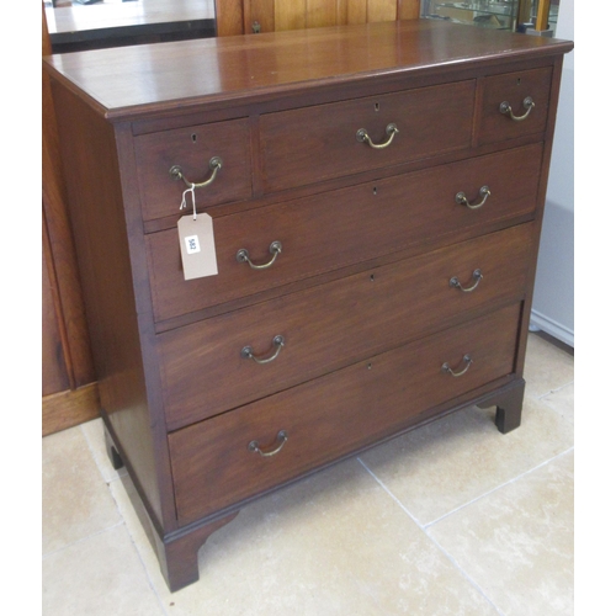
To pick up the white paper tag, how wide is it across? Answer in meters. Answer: about 0.06 m
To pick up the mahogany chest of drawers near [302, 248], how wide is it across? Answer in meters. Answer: about 1.13 m
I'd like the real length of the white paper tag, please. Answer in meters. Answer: about 0.11 m
